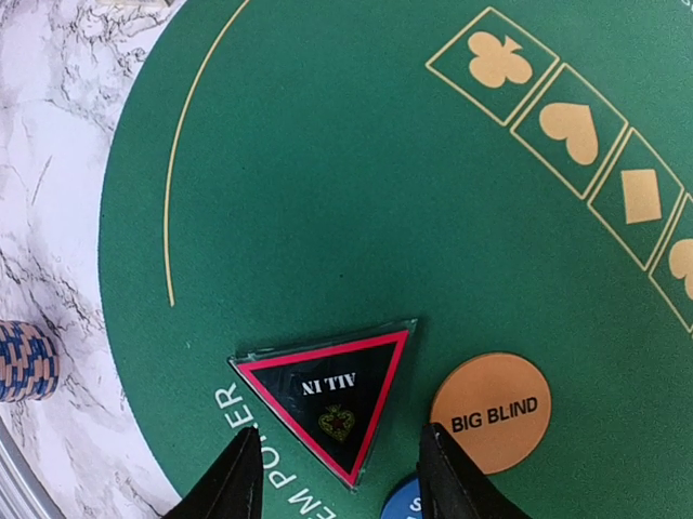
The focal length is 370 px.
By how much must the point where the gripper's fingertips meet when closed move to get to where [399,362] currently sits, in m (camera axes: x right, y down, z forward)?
(0.020, -0.015, 0.033)

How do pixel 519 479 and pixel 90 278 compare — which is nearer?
pixel 519 479

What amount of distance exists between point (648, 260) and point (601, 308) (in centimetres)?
3.6

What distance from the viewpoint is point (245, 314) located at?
0.448 ft

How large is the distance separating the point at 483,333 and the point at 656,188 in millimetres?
114

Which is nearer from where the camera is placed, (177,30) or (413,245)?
(413,245)

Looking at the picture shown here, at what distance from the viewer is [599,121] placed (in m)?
0.135

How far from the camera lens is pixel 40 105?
16.2cm

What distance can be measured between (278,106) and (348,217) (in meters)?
0.056

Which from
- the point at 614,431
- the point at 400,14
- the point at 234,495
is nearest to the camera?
the point at 234,495

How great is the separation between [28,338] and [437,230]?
0.186 m

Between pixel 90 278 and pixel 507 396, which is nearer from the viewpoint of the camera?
pixel 507 396

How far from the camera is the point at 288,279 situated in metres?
0.137

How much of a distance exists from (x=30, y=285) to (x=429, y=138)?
0.206 m

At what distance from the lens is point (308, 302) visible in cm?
13.6

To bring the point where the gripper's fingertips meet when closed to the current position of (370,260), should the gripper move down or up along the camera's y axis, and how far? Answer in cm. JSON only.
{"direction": "up", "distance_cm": 5.1}

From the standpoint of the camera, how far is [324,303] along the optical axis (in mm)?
135

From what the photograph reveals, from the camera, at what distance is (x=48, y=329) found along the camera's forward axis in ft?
0.477

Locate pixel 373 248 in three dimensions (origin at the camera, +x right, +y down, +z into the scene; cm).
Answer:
(1.3, -0.3, 13.6)

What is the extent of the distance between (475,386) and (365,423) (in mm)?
42

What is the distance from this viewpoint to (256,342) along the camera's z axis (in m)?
0.135

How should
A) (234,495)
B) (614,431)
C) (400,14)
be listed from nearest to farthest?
1. (234,495)
2. (614,431)
3. (400,14)

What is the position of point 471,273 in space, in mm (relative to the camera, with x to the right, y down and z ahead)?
(50, 6, 132)

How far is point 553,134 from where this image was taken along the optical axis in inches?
5.33

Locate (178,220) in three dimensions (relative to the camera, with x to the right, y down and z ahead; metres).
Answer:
(-0.065, -0.015, 0.143)

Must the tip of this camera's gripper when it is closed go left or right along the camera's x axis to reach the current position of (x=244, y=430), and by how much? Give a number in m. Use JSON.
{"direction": "left", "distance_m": 0.025}

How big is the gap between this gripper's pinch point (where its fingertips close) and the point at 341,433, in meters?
0.032
